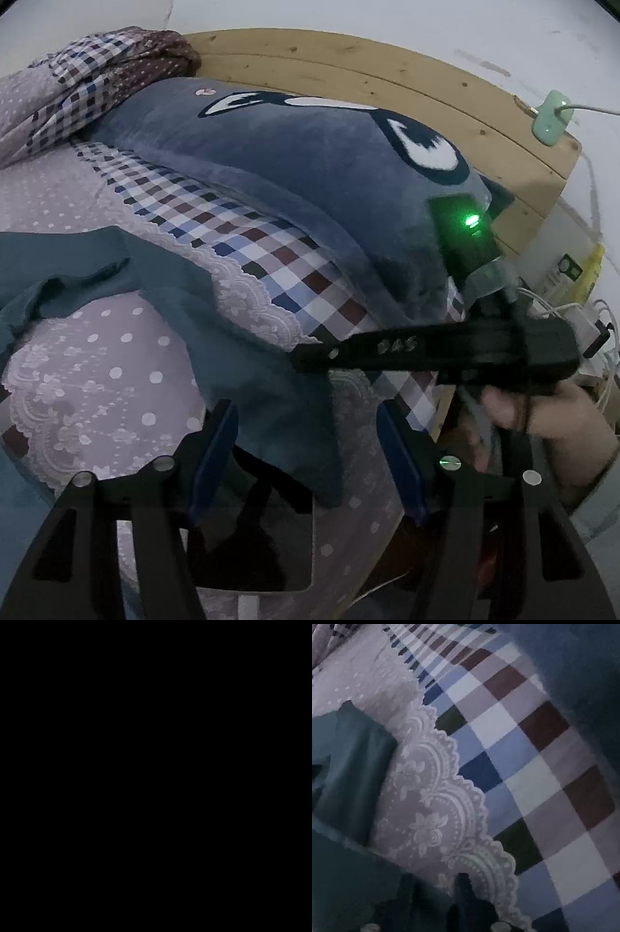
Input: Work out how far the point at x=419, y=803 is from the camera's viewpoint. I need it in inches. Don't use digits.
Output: seven inches
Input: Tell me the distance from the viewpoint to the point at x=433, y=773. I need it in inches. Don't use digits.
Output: seven inches
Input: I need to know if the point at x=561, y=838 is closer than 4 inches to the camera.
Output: nope
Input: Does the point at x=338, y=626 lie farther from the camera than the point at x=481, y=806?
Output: yep
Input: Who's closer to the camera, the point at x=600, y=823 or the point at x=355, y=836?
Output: the point at x=600, y=823
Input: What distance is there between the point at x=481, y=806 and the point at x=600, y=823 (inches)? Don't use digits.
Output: three inches
